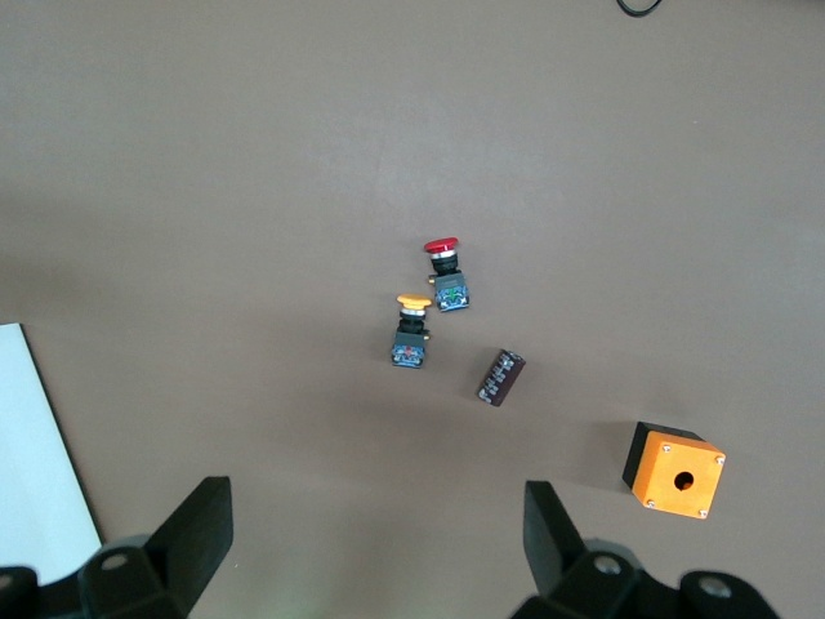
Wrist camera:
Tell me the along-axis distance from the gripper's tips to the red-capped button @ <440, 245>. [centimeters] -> 39.5
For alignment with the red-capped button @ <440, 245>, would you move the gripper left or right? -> right
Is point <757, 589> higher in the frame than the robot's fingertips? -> no
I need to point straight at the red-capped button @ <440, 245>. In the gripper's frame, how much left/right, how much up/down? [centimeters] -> 4.1 to the right; 8.7 up
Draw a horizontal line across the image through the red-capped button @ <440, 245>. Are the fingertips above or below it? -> below
